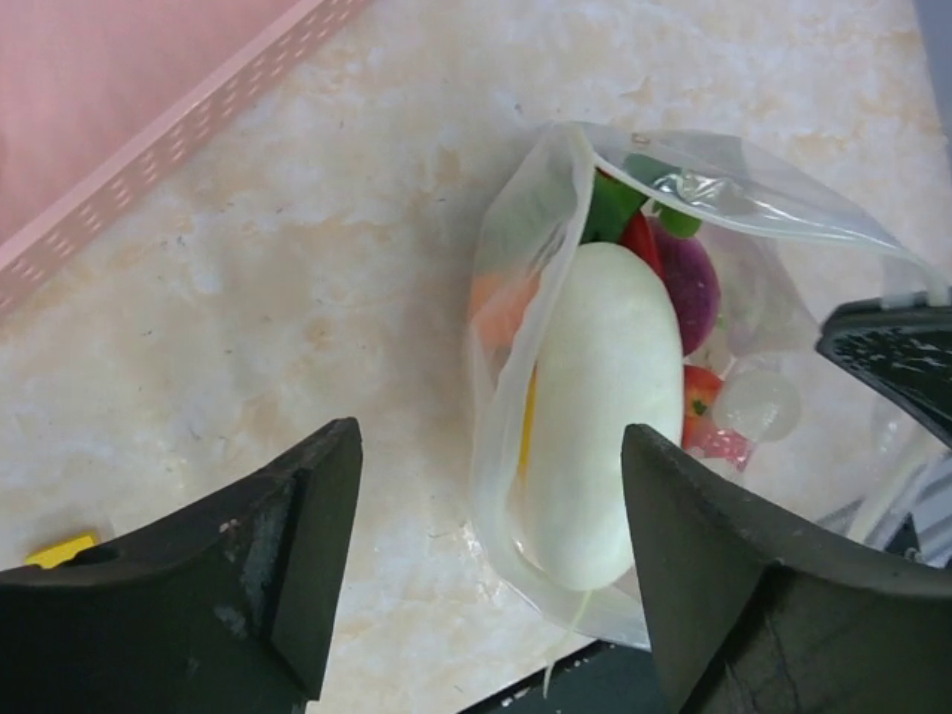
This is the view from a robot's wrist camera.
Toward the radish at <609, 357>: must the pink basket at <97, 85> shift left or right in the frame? right
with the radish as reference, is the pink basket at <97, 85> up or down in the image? up
